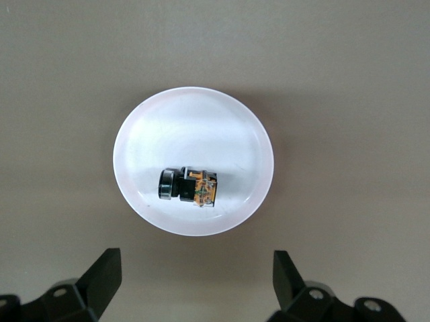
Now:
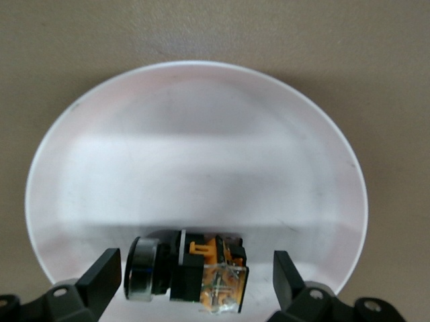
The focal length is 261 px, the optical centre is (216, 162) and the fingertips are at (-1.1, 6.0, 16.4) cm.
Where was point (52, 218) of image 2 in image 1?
[122, 160]
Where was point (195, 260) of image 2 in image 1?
[192, 178]
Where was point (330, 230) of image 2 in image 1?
[259, 169]
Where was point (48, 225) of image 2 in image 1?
[120, 165]
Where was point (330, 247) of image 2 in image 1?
[260, 179]
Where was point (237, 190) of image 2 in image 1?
[213, 147]
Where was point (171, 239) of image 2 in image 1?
[180, 170]
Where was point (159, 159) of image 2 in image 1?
[175, 131]
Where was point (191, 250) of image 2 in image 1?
[190, 175]
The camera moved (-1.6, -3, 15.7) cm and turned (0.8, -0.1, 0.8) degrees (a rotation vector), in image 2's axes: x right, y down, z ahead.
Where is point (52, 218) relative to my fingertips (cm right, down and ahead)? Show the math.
Same point in image 1: (122, 160)
Lens distortion: small
Without the rotation = (122, 160) rotated by (-0.8, 0.1, -0.8) degrees = (123, 165)
Parallax in x = 123 - 52 = 71 px
Pixels from centre = 123 - 216 = -93 px
Depth = (focal length × move right - pixels from centre × move ahead) / parallax = (261 × (-1.6) - (-93) × 15.7) / 71 = (-417.6 - (-1460.1)) / 71 = 1042.5 / 71 = 14.7 cm
Right of the camera = (x - centre x) × depth / focal length = (52 - 216) × 14.7 / 261 = -9.2 cm
Down from the camera = (y - centre y) × depth / focal length = (218 - 162) × 14.7 / 261 = 3.2 cm
Offset = (right, down, depth) - fingertips = (-9.2, 3.2, 14.7) - (-1.1, 6.0, 16.4) = (-8.1, -2.8, -1.7) cm
Between the fingers? no
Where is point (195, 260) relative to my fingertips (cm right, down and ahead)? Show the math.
Same point in image 1: (192, 178)
Lens distortion: small
Without the rotation = (192, 178) rotated by (-0.8, 0.1, -0.8) degrees = (193, 182)
Parallax in y = 182 - 260 = -78 px
Pixels from centre = 182 - 162 = 20 px
Depth = (focal length × move down - pixels from centre × move ahead) / parallax = (261 × (-3) - 20 × 15.7) / (-78) = (-783 - 314) / (-78) = -1097 / (-78) = 14.1 cm
Right of the camera = (x - centre x) × depth / focal length = (195 - 216) × 14.1 / 261 = -1.1 cm
Down from the camera = (y - centre y) × depth / focal length = (260 - 162) × 14.1 / 261 = 5.3 cm
Offset = (right, down, depth) - fingertips = (-1.1, 5.3, 14.1) - (-1.1, 6.0, 16.4) = (0.0, -0.7, -2.3) cm
Between the fingers? yes
